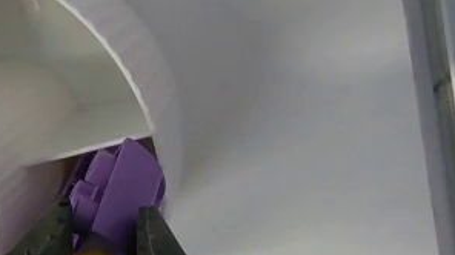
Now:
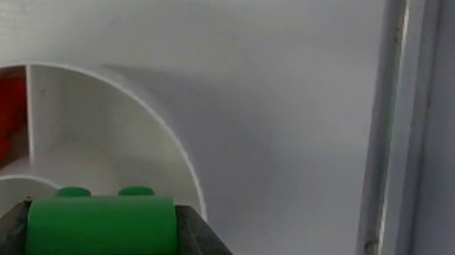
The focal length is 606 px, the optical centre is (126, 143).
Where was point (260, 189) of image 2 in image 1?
[265, 57]
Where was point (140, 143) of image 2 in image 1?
[83, 40]
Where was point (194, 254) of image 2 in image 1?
on the gripper
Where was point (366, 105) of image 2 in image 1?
out of view
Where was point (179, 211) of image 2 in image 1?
on the gripper
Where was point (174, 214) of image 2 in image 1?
on the gripper
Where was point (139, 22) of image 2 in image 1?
out of view
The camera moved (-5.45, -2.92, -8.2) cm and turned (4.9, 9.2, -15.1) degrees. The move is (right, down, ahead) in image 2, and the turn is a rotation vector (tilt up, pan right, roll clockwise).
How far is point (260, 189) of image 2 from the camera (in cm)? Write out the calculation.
Match in image 1: (265, 57)
Lens distortion: small
Corrected for the turn = (265, 57) rotated by (-4.9, -9.2, 15.1) degrees = (176, 136)
Parallax in x = 176 - 260 = -84 px
Pixels from centre = 176 - 126 = 50 px
Depth = (focal length * move right - pixels from centre * move ahead) / parallax = (606 * (-5.45) - 50 * (-8.2)) / (-84) = (-3302.7 - (-410)) / (-84) = -2892.7 / (-84) = 34.4 cm
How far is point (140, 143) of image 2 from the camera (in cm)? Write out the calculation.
Match in image 1: (83, 40)
Lens distortion: small
Corrected for the turn = (83, 40) rotated by (-4.9, -9.2, 15.1) degrees = (8, 70)
Parallax in x = 8 - 140 = -132 px
Pixels from centre = 8 - 126 = -118 px
Depth = (focal length * move right - pixels from centre * move ahead) / parallax = (606 * (-5.45) - (-118) * (-8.2)) / (-132) = (-3302.7 - 967.6) / (-132) = -4270.3 / (-132) = 32.4 cm
